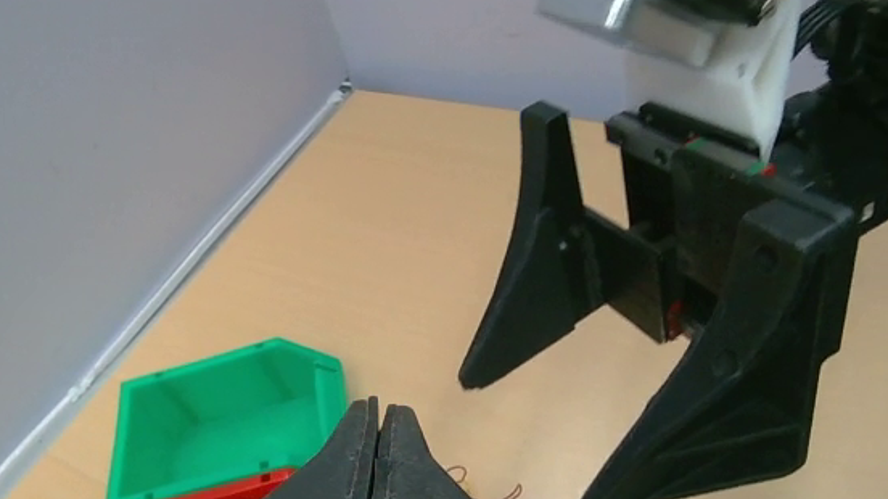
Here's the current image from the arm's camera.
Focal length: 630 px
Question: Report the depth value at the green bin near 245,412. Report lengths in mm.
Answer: 574

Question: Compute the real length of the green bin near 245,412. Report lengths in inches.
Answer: 7.3

